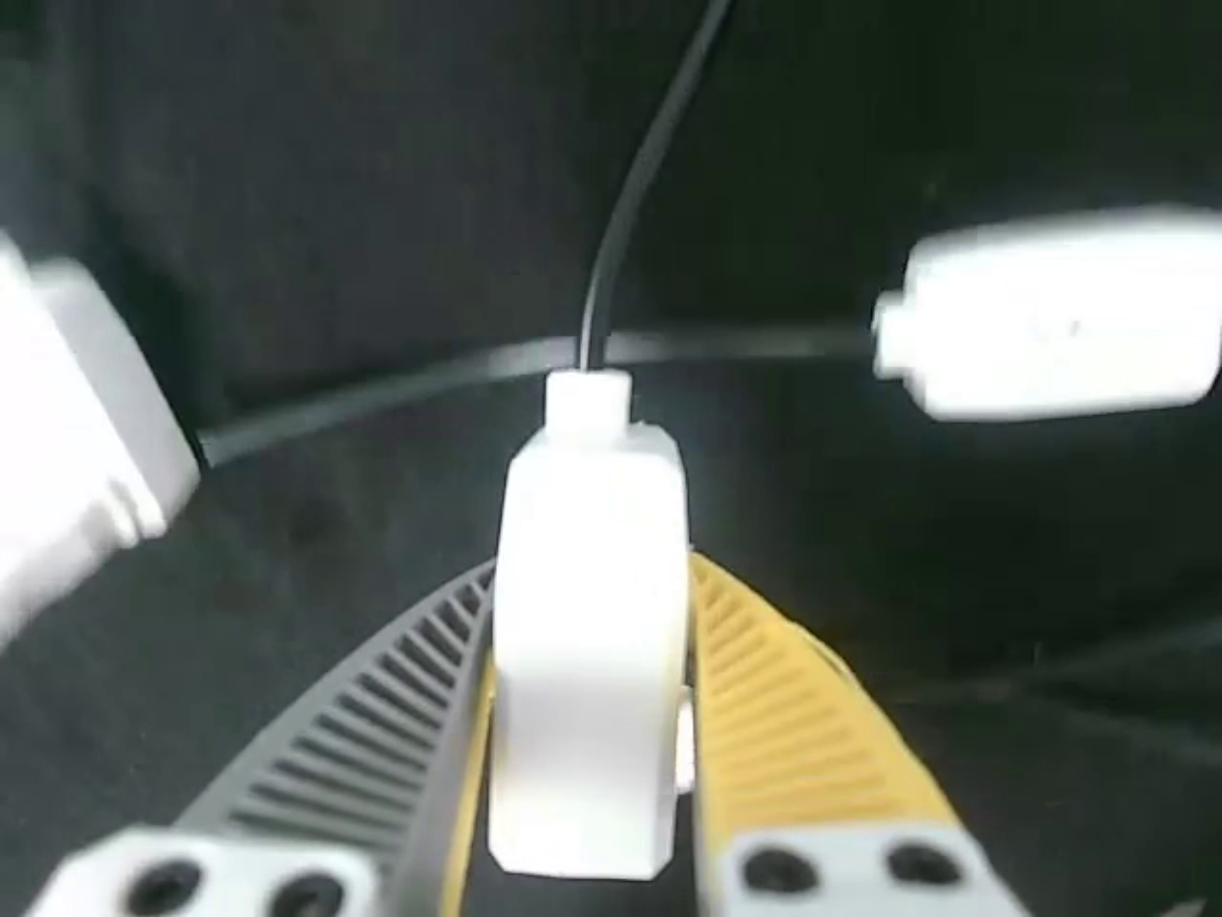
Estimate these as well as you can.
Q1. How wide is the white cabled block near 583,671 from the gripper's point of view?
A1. 2.4 centimetres

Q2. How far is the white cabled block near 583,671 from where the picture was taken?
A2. 10.8 centimetres

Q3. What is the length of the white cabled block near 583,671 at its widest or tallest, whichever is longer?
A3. 6.7 centimetres

